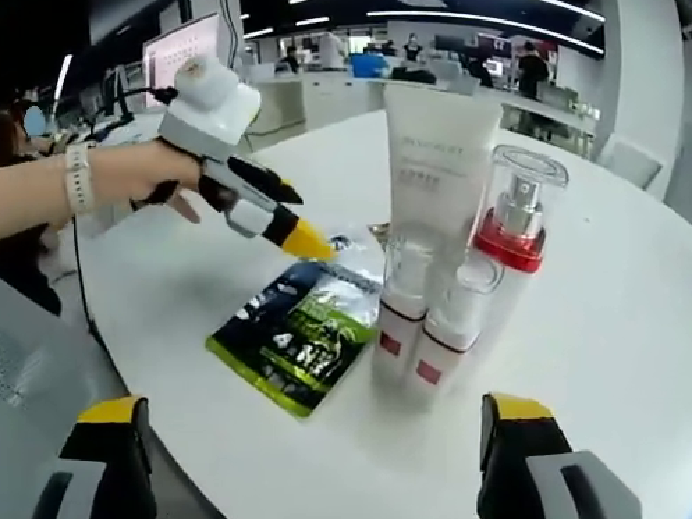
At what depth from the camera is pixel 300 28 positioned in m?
4.09

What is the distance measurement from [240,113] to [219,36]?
1.708 ft

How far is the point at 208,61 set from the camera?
0.526 feet

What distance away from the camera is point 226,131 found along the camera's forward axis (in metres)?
0.19

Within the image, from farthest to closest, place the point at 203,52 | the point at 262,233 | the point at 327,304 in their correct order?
the point at 203,52, the point at 327,304, the point at 262,233

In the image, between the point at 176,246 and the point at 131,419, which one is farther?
the point at 176,246

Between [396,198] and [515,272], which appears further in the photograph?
[396,198]

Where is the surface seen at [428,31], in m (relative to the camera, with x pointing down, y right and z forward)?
(-3.555, 1.394, 3.461)

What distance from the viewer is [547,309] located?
255 millimetres

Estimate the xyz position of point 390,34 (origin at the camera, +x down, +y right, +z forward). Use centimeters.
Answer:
(-370.6, 84.6, 378.1)

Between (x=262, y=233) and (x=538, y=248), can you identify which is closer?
(x=538, y=248)

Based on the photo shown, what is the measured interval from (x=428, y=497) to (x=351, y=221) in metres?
0.32

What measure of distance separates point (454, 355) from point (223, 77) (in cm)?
23.0

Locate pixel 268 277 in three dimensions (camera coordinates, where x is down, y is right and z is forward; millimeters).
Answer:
(19, -81, 300)

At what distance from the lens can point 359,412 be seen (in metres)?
0.19

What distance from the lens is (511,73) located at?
3.07 metres

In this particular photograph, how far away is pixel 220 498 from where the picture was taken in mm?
131

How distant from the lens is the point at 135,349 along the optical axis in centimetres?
22.1

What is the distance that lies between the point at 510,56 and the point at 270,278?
4.66 metres

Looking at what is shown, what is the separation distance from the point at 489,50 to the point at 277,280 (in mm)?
4721

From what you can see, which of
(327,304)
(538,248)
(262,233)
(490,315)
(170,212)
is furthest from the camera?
(170,212)

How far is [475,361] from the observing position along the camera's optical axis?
0.17m

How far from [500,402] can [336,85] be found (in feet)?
9.60
